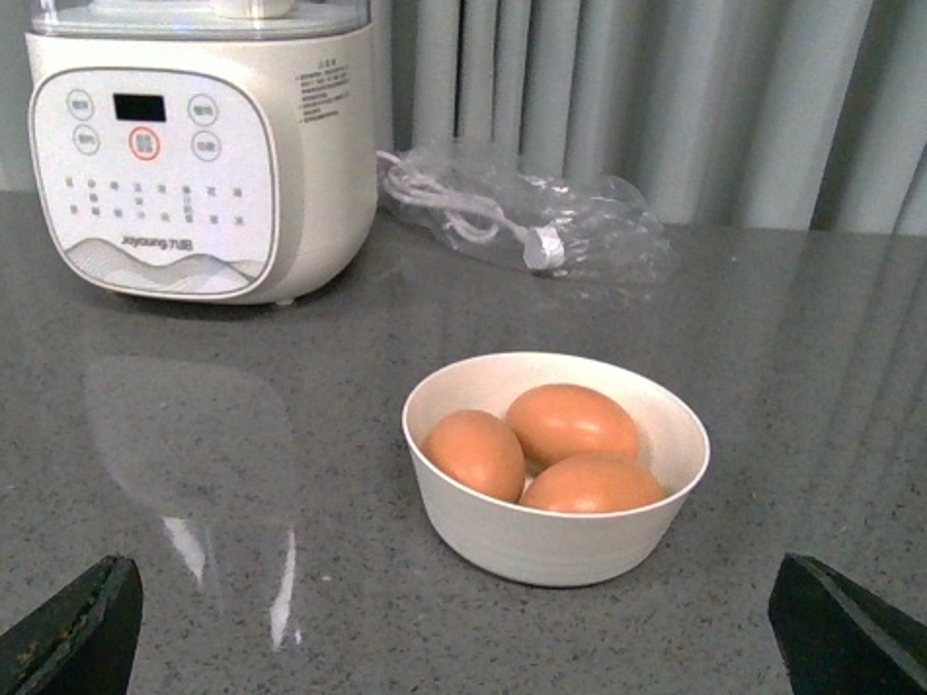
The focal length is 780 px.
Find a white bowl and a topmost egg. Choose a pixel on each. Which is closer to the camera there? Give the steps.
White bowl: pixel (543, 549), depth ≈ 27.2 cm
Topmost egg: pixel (561, 422), depth ≈ 32.6 cm
Compare the depths: 27.2 < 32.6
Closer to the camera: white bowl
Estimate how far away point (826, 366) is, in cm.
45.5
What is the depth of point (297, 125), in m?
0.433
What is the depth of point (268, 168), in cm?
42.6
